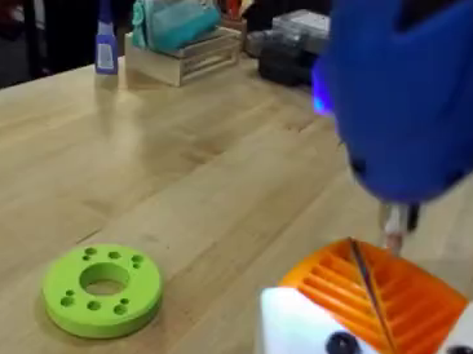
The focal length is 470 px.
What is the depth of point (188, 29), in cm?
74.5
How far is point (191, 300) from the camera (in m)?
0.387
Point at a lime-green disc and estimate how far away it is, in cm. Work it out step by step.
Pixel: (96, 315)
Endpoints: (43, 291), (160, 291)
Apparent size = 160 - 43 = 117 px
Actual size: about 8.5 cm
Depth = focal length * actual size / apparent size = 470 * 8.5 / 117 = 34.1 cm
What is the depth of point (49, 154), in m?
0.536
